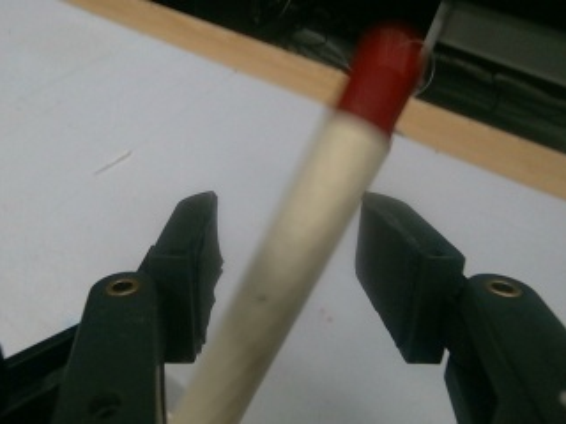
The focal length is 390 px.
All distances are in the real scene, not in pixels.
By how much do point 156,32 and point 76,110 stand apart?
0.182 meters

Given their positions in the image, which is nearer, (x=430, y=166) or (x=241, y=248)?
(x=241, y=248)

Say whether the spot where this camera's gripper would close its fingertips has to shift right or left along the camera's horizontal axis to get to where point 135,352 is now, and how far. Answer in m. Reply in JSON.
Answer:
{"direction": "left", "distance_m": 0.022}

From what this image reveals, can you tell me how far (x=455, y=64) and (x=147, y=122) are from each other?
1.683 meters

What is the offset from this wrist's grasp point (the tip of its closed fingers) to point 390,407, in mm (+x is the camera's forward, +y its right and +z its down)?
(79, 51, 89)

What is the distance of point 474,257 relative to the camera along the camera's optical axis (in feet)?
0.851

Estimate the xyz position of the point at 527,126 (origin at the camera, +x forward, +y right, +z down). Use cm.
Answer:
(156.0, 95.4, -33.6)

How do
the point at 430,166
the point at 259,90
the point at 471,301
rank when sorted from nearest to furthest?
the point at 471,301 → the point at 430,166 → the point at 259,90

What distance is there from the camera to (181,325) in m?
0.075

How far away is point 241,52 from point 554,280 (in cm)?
36.1

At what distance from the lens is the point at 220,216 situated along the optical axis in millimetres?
254

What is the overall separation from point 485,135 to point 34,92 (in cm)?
41.3

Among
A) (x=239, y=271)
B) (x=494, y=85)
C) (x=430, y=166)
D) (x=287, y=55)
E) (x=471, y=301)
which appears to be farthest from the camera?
(x=494, y=85)

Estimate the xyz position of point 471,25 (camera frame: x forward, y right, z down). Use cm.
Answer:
(136.7, 64.9, -64.7)

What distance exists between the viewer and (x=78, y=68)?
34.8 cm

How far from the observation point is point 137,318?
6.1 centimetres

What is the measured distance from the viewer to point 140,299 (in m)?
0.065

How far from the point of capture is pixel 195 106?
0.329 m

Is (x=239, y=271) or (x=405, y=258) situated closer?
(x=405, y=258)

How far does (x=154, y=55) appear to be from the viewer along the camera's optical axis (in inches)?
14.78

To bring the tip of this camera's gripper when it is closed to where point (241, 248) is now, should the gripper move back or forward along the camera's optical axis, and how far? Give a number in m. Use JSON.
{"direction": "forward", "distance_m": 0.127}

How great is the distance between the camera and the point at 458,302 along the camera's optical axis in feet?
0.243

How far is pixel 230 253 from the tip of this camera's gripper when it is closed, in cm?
13.0

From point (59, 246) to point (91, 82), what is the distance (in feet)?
0.597

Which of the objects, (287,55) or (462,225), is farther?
(287,55)

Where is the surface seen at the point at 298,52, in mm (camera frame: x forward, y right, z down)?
(1727, 64, -718)

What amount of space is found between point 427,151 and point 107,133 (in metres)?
0.260
